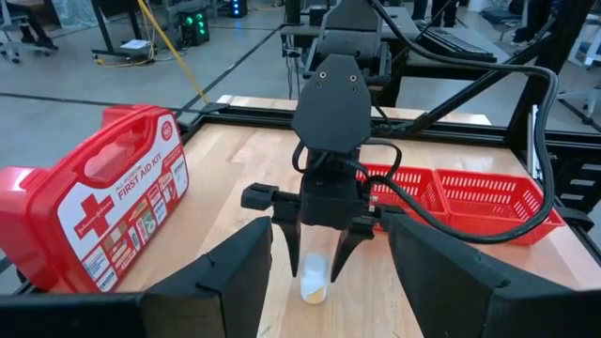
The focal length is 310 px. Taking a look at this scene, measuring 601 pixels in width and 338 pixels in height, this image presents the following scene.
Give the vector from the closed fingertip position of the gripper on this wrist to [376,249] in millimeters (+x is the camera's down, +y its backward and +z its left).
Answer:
(93, -333, -97)

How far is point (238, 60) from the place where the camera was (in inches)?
152.60

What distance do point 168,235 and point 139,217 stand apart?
0.07 metres

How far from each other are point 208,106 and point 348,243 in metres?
0.60

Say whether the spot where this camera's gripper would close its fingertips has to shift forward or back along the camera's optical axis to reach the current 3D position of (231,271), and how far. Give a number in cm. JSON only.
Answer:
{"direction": "back", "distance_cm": 4.4}

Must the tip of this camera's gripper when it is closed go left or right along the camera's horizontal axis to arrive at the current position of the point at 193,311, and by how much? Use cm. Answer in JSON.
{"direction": "left", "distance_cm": 2.7}

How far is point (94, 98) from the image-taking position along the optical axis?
2901 mm

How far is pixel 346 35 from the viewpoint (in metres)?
0.30

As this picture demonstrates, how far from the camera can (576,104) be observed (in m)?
2.81

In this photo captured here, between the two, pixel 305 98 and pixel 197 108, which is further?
pixel 197 108

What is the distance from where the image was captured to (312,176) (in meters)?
0.28

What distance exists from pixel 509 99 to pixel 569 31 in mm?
2618

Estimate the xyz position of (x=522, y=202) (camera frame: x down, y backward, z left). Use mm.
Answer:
(49, -488, -356)

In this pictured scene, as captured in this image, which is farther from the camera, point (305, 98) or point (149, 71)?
point (149, 71)

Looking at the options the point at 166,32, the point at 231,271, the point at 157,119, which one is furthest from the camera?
the point at 166,32

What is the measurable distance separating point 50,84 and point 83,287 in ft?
12.76

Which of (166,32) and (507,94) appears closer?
(507,94)

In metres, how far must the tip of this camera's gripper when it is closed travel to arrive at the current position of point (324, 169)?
0.18

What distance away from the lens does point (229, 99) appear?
2.808 ft

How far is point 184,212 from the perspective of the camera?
49.7 centimetres

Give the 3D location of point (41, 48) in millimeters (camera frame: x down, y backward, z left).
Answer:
(-1696, -4119, 3574)

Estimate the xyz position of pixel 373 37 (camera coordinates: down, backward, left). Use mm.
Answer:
(-134, -300, -70)

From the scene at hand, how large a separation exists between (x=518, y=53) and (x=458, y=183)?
295 mm

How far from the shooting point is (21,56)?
3.93 meters

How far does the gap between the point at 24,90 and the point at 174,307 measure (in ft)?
13.70

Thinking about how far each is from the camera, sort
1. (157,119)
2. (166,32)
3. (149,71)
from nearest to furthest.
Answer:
1. (157,119)
2. (149,71)
3. (166,32)

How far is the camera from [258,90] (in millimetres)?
3090
